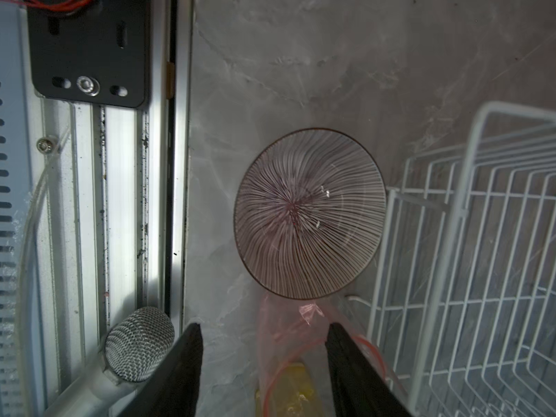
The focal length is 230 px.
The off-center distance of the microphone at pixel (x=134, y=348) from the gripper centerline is 9.5 cm to the left.
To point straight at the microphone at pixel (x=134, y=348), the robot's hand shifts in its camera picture down.
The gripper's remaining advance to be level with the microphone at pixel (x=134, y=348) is 4.5 cm.
